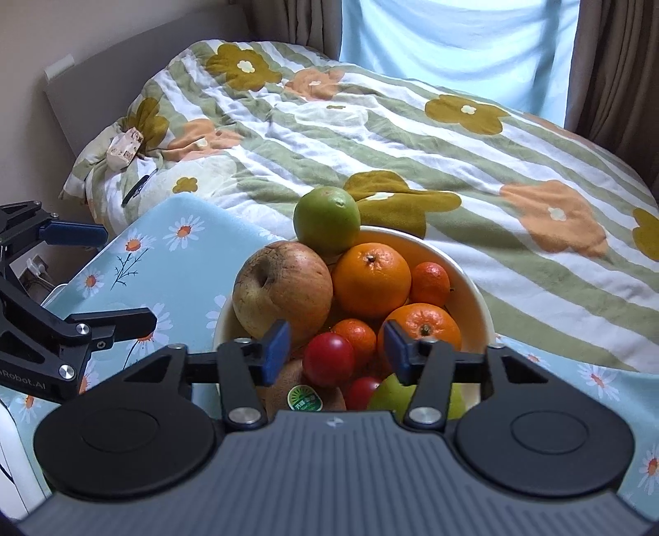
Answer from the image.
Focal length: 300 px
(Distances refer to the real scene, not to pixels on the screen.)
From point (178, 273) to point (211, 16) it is 1490 mm.
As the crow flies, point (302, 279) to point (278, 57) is 1365 mm.
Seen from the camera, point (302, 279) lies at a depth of 191 mm.
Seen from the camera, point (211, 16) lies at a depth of 1087 mm.
